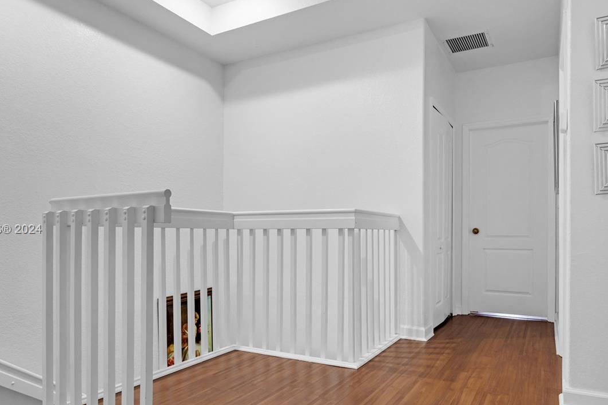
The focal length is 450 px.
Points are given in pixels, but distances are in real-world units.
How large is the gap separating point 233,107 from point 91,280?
3.07m

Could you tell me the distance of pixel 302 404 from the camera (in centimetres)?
218

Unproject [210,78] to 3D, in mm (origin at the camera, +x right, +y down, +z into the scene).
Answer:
(-908, -1208, 4568)

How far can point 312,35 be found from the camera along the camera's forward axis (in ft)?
13.2

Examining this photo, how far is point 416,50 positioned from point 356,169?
1.07 meters

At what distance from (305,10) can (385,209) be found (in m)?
1.69

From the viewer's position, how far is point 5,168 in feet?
9.17

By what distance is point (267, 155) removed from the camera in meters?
4.43

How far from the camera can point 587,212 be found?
209 centimetres

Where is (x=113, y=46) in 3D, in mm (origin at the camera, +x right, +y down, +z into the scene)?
(-1437, -1174, 3563)

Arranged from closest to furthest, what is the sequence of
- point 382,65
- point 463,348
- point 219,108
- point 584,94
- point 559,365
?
point 584,94, point 559,365, point 463,348, point 382,65, point 219,108

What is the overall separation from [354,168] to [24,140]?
95.3 inches

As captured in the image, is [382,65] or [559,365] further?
[382,65]

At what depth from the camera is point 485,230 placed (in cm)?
467

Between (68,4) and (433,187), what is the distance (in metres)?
3.07

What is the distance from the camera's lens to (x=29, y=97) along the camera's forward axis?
296 cm

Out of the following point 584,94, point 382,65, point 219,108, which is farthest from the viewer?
point 219,108

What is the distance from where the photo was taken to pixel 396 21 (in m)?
3.76

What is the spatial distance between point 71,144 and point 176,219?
3.85 ft

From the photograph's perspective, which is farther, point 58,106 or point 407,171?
point 407,171

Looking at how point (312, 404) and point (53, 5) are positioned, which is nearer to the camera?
point (312, 404)

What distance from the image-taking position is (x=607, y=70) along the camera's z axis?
210 centimetres

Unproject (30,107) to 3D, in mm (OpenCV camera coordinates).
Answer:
(-1720, -589, 2959)
